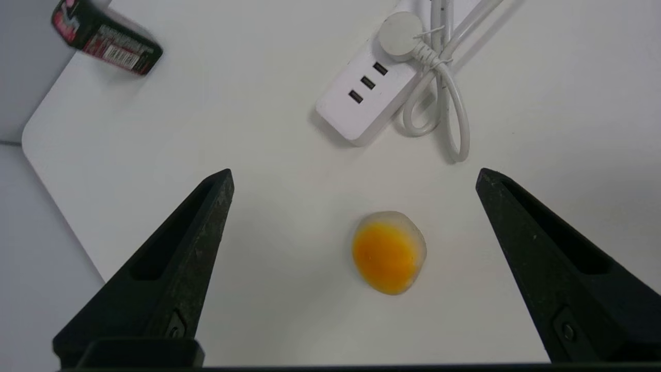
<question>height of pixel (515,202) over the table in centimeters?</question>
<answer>17.2 cm.</answer>
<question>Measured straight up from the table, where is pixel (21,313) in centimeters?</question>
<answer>8.5 cm.</answer>
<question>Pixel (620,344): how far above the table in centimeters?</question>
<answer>20.6 cm.</answer>
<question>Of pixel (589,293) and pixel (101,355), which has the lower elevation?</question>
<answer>Pixel (589,293).</answer>
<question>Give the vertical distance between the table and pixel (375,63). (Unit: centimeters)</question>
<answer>3.1 cm.</answer>
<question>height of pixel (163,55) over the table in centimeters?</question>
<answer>0.0 cm.</answer>
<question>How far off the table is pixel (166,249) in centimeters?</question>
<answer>21.7 cm.</answer>
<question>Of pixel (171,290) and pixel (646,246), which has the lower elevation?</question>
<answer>Pixel (646,246).</answer>
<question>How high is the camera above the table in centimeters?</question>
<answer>28.4 cm.</answer>
